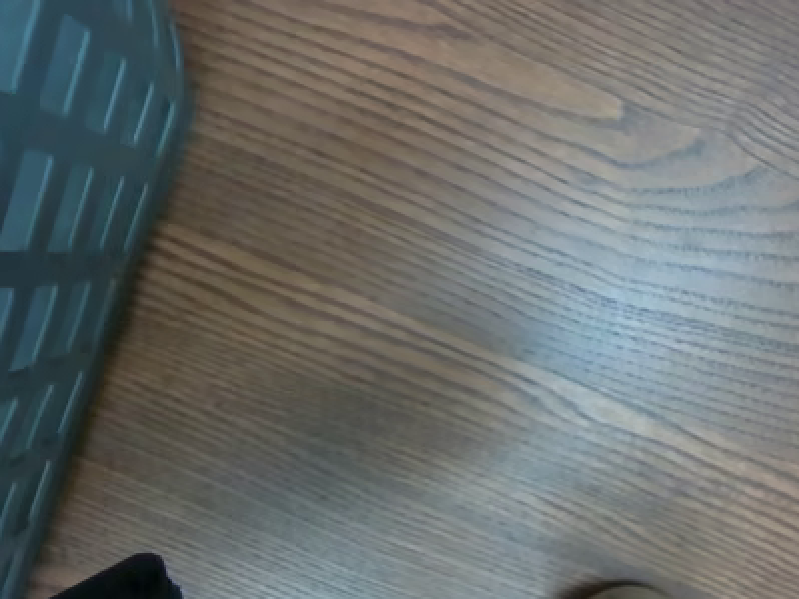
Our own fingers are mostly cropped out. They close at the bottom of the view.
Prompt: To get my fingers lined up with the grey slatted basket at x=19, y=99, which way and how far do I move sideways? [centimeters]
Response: left 10.7 cm

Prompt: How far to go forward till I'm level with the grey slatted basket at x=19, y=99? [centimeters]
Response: 8.7 cm

